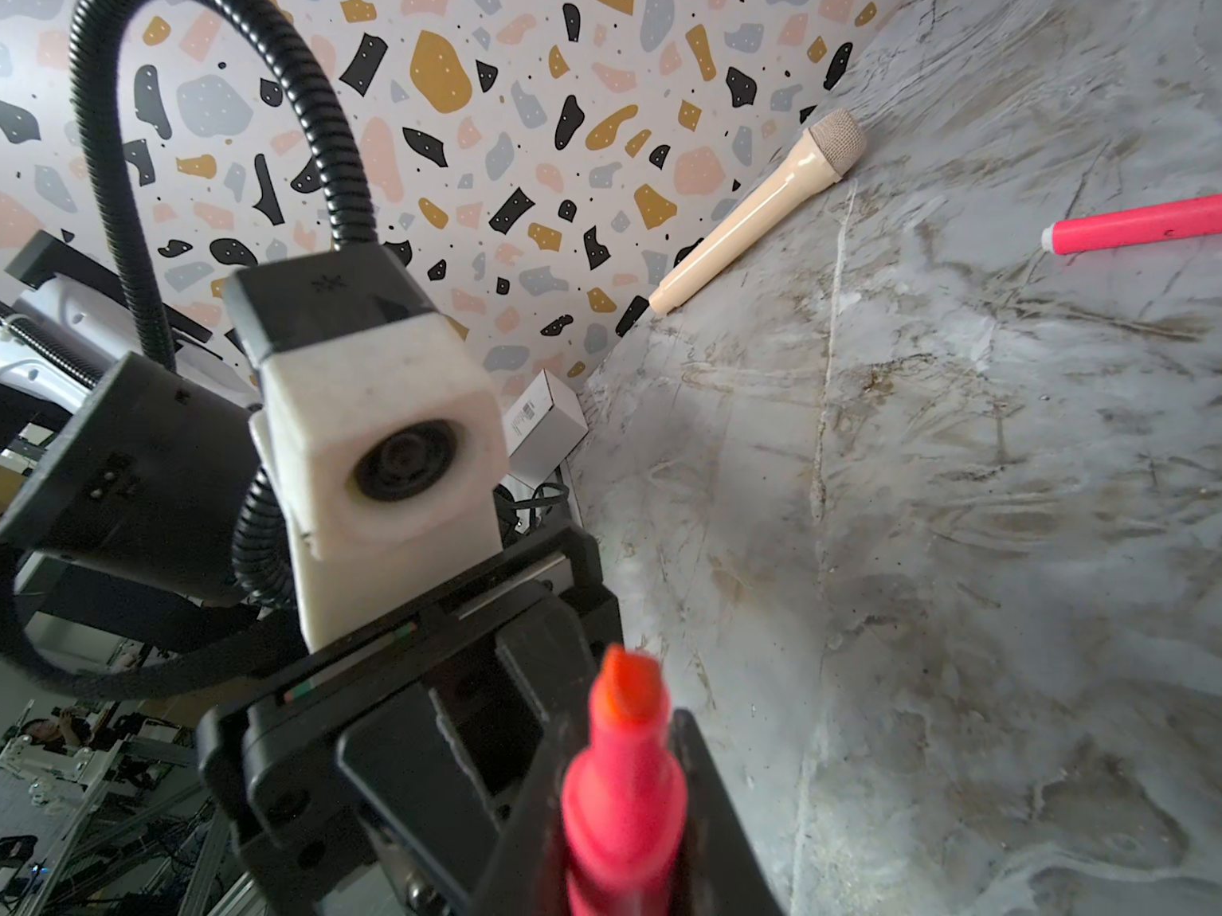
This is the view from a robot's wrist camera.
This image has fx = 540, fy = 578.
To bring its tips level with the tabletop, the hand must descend 7.2 inches.
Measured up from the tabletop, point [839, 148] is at 1.1 inches.
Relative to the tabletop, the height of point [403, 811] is 8.1 inches.
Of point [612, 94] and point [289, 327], point [612, 94] is lower.
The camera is 10.1 inches above the tabletop.
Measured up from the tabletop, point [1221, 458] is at 0.0 inches.
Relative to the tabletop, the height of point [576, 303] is 1.7 inches.
